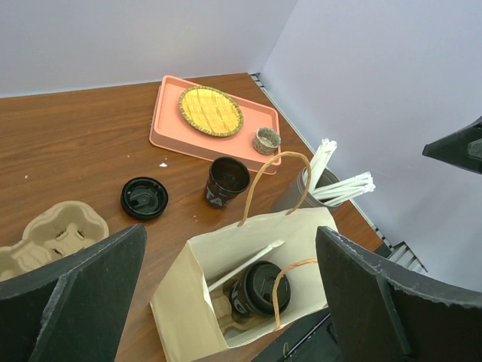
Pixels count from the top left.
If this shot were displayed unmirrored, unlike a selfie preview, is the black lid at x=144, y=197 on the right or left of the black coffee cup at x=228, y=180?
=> left
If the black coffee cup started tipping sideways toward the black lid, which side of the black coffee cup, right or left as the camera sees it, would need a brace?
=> left
